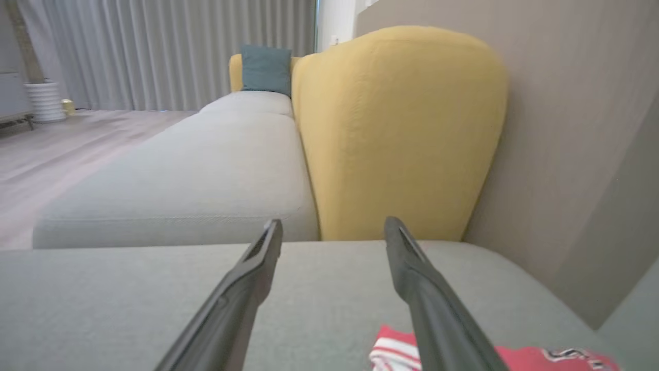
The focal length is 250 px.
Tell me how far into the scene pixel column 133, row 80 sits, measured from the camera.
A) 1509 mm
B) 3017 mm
B
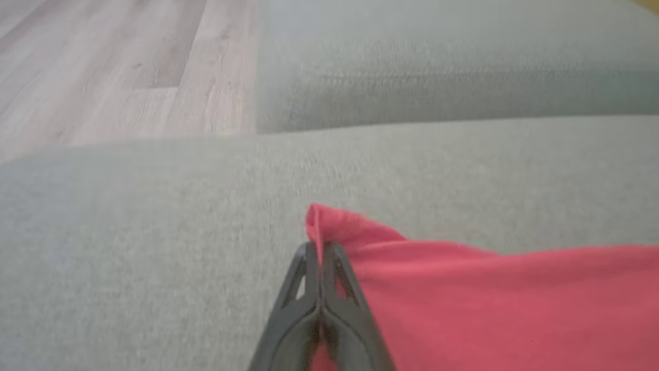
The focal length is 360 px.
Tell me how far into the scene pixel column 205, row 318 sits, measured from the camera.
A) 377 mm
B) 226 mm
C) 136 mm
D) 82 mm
C
